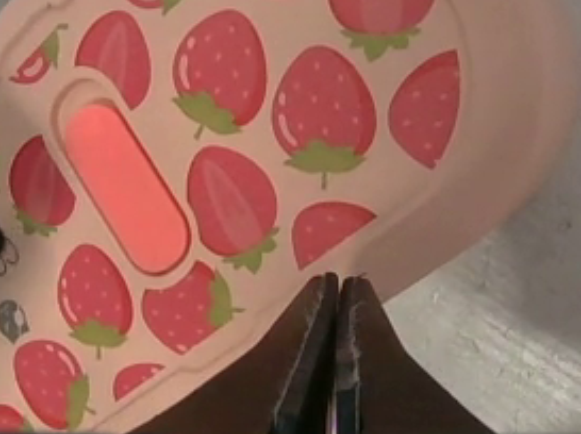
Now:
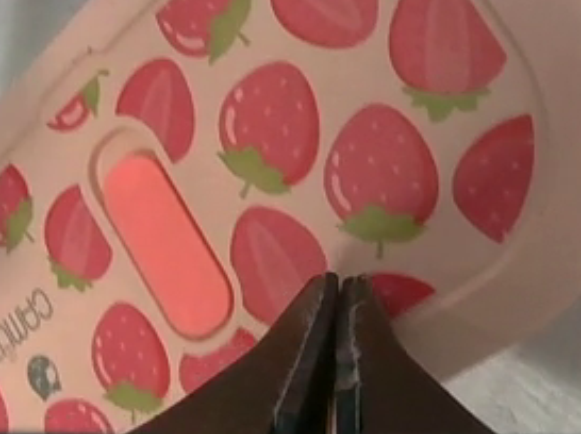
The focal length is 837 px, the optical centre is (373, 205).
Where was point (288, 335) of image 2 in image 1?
on the gripper
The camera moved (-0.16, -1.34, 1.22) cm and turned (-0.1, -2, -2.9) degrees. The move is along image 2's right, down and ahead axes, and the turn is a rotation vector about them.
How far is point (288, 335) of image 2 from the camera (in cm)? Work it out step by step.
Match in image 1: it moves with the camera, so can't triangulate
Depth by eye ≈ 11.2 cm
